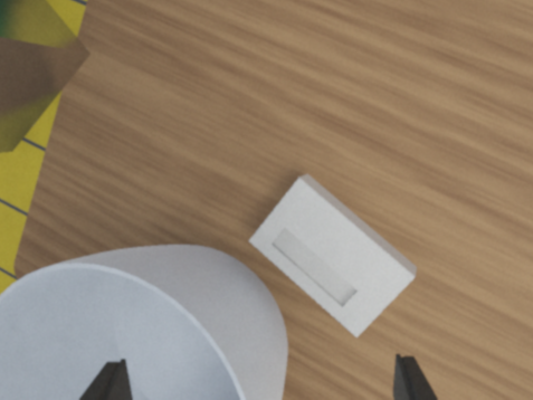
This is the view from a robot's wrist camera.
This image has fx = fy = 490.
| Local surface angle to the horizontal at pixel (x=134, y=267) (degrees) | 87 |
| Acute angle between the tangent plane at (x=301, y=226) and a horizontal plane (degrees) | 0 |
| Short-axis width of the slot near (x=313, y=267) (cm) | 1.3 |
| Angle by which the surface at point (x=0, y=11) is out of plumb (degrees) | 0 |
